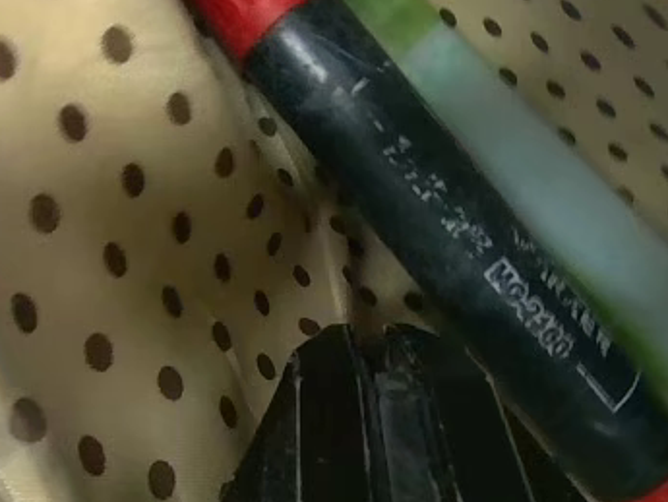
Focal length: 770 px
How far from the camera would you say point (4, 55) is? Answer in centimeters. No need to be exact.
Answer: 7
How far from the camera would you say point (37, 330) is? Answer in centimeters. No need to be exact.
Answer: 7
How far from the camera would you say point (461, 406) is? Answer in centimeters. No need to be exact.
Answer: 7
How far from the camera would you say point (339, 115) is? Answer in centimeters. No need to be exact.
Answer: 10
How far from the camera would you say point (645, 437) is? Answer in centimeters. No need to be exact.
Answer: 11
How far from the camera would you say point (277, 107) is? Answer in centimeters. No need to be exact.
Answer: 10
